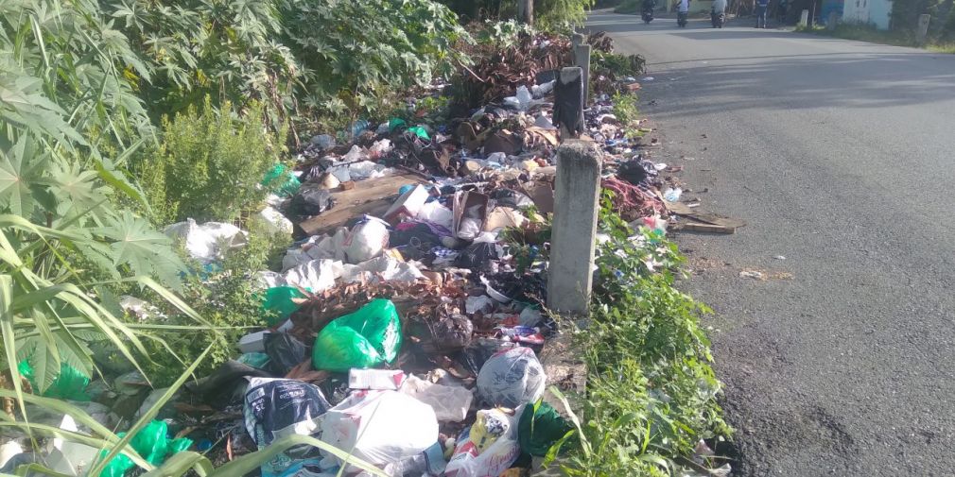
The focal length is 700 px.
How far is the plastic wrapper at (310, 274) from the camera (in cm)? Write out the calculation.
Endpoints: (287, 284), (342, 263)
Actual size ≈ 35.7 cm
Size in the image = sqrt((342 - 287)^2 + (284 - 263)^2) = 59 px
Distance = focal length * actual size / size in the image = 700 * 35.7 / 59 = 423.6 cm
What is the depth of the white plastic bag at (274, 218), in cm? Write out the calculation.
Endpoints: (263, 208), (293, 233)
Actual size ≈ 28.3 cm
Size in the image = sqrt((293 - 263)^2 + (233 - 208)^2) = 39 px
Distance = focal length * actual size / size in the image = 700 * 28.3 / 39 = 507.9 cm
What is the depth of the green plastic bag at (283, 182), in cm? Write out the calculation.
Endpoints: (268, 170), (295, 193)
Actual size ≈ 28.5 cm
Size in the image = sqrt((295 - 268)^2 + (193 - 170)^2) = 35 px
Distance = focal length * actual size / size in the image = 700 * 28.5 / 35 = 570.0 cm
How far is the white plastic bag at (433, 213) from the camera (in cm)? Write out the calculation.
Endpoints: (417, 213), (453, 225)
Actual size ≈ 27.5 cm
Size in the image = sqrt((453 - 417)^2 + (225 - 213)^2) = 38 px
Distance = focal length * actual size / size in the image = 700 * 27.5 / 38 = 506.6 cm
